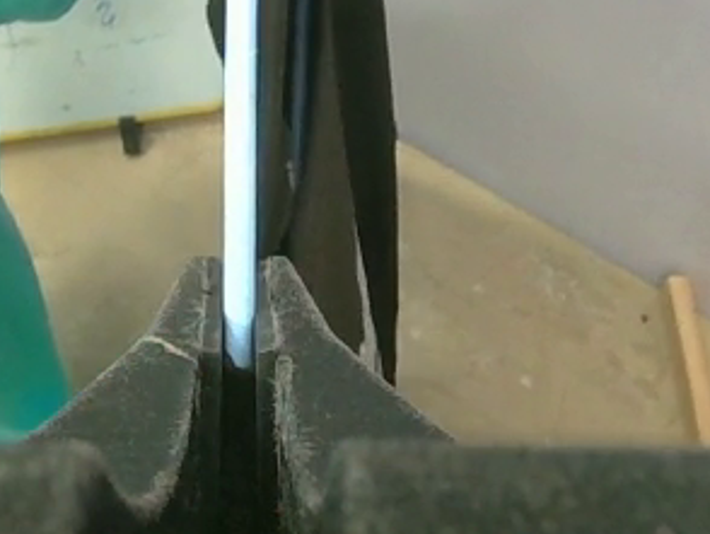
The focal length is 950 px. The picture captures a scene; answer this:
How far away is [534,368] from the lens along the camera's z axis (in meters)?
0.64

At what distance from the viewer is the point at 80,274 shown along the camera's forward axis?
26.75 inches

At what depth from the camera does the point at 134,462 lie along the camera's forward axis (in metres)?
0.07

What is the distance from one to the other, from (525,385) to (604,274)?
0.10 meters

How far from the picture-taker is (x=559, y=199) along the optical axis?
673mm

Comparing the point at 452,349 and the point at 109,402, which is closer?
the point at 109,402

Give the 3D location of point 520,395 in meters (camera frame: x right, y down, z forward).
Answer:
(0.104, 0.080, 0.630)

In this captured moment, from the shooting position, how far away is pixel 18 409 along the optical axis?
0.46 meters

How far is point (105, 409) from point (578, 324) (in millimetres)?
594

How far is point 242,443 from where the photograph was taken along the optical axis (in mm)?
106

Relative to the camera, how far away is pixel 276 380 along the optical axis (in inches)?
3.75

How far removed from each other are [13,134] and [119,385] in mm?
680

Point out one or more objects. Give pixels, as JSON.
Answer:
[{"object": "thin blue hanger wire", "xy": [240, 64]}]

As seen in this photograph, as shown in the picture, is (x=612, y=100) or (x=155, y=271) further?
(x=155, y=271)

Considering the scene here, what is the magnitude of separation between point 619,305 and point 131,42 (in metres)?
0.40

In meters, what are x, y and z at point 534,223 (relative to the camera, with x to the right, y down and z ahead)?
(0.127, -0.032, 0.695)

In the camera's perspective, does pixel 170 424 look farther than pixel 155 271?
No

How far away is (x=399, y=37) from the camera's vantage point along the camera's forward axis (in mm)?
656
